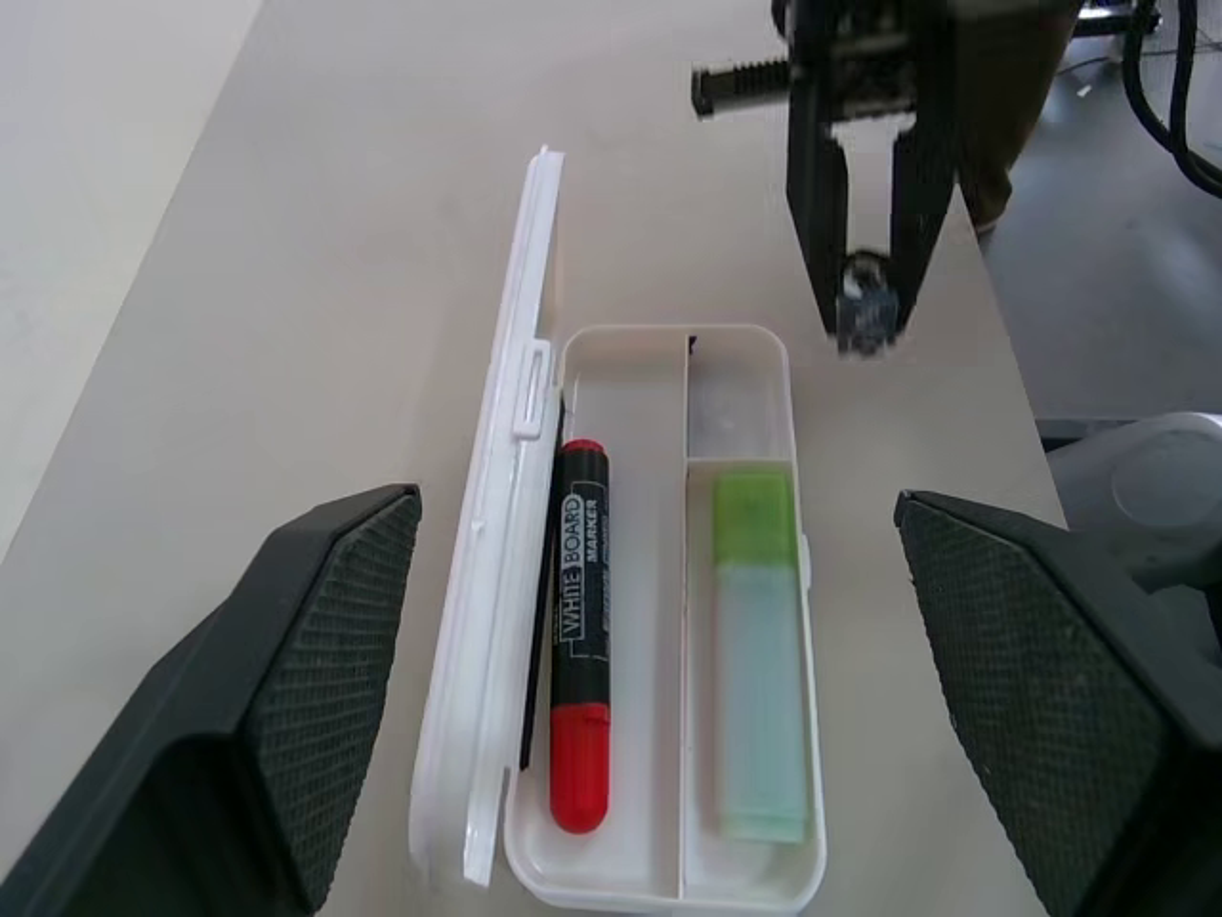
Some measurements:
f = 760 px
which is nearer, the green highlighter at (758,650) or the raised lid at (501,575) Going with the raised lid.
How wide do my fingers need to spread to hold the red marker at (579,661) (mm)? Maybe 17 mm.
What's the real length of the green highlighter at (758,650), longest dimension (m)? It's 0.116 m long.
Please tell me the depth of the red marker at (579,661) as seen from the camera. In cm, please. It's roughly 22.3 cm from the lens.
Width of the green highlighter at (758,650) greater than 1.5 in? no
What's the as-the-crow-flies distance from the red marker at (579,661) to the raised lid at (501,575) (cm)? Looks like 8.4 cm.
